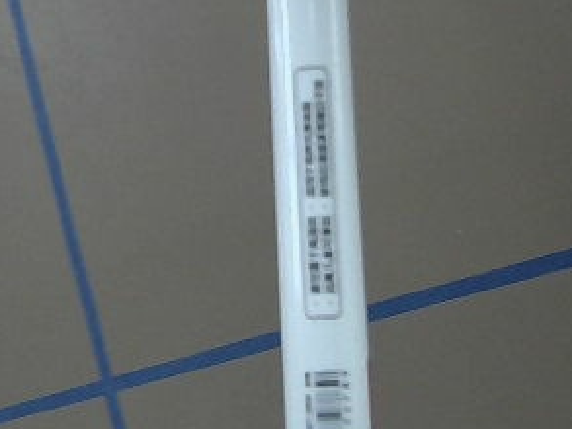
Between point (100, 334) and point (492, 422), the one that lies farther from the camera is point (100, 334).
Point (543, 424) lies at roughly 51.3cm from the camera.
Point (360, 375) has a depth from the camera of 15.7cm.
